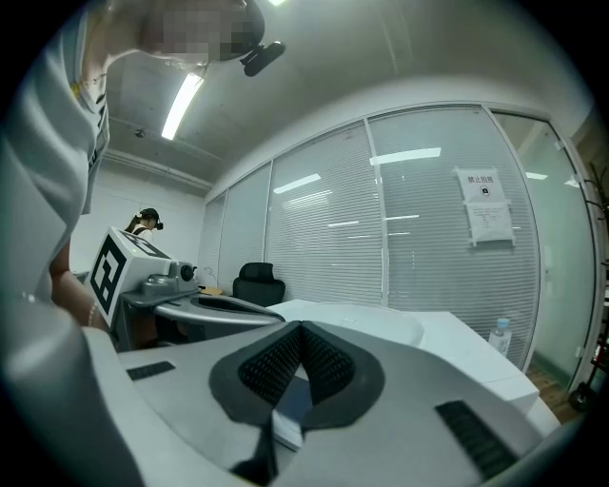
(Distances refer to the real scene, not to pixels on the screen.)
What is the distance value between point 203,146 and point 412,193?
3.463 meters

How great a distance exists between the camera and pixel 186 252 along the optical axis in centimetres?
239.5

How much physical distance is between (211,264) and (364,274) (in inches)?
89.00

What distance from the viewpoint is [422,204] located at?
2.234 feet

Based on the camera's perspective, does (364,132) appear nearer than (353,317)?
No

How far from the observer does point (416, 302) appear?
0.658m

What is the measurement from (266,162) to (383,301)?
5.967ft

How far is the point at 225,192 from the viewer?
208.6cm

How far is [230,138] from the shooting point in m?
2.081

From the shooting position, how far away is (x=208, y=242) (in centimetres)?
226.2

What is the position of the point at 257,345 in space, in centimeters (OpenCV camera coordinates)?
(-2.6, 5.1, 6.7)

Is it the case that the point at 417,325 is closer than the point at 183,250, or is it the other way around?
the point at 417,325

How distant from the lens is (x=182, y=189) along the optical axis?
2322 mm

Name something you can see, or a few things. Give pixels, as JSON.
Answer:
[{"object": "wall notice", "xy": [486, 208]}]

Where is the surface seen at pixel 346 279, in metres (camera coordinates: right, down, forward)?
(0.270, 0.186, 0.903)

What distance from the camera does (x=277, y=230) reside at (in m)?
1.308

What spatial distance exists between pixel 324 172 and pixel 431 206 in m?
0.819
